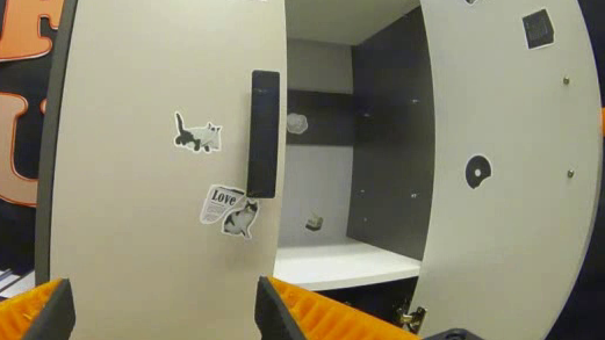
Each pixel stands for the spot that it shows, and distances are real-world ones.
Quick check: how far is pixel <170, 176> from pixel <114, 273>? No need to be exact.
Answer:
6 inches or so.
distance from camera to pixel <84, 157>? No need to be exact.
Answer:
I'd estimate 14 inches.
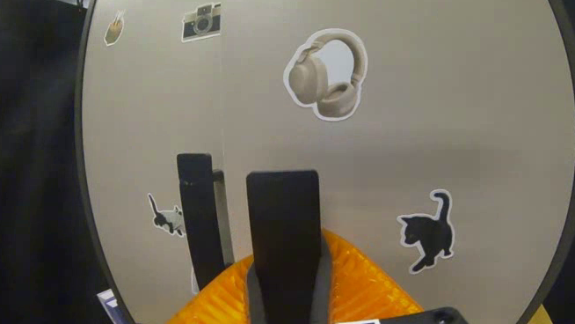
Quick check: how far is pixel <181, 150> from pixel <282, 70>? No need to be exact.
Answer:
5 inches or so.
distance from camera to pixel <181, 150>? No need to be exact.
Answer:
I'd estimate 10 inches.
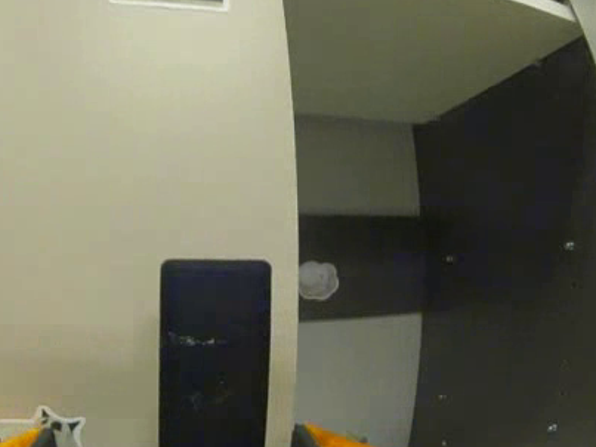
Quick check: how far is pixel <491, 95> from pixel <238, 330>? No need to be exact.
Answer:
6 inches or so.
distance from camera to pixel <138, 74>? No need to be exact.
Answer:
I'd estimate 6 inches.
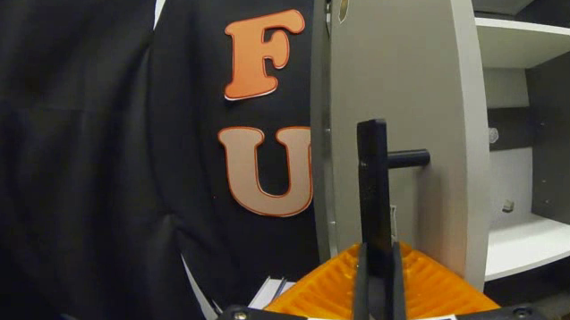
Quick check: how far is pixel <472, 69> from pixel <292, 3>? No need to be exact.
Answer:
15 inches or so.
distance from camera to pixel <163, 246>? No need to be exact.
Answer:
I'd estimate 16 inches.
